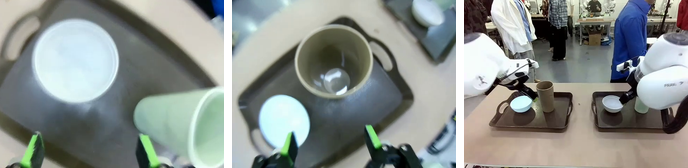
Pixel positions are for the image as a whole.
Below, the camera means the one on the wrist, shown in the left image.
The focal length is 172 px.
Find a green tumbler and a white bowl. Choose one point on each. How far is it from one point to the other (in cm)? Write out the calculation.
Green tumbler: at (185, 122), depth ≈ 14.2 cm
White bowl: at (75, 60), depth ≈ 25.1 cm
Difference in the image plane ≈ 13.4 cm
Depth difference = 25.1 - 14.2 = 10.9 cm
Total distance = sqrt(difference in the image plane^2 + depth difference^2) = sqrt(13.4^2 + 10.9^2) = 17.3 cm
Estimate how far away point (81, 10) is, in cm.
28.1
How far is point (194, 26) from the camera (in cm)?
31.8
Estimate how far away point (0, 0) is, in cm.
26.6
